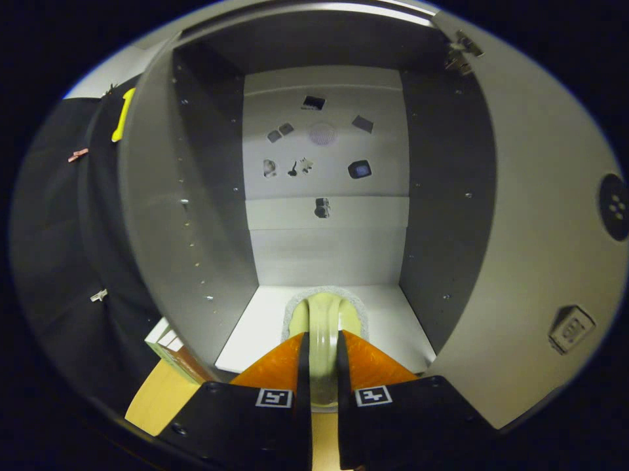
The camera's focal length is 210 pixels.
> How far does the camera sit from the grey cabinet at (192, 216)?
about 0.258 m
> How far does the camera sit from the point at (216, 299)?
about 0.301 m
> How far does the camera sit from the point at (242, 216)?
about 0.425 m
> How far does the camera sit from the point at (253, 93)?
about 0.362 m
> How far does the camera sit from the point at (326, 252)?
about 0.466 m
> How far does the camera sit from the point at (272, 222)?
about 0.451 m
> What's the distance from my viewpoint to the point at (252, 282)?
about 0.460 m
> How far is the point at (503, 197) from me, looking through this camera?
about 0.140 m
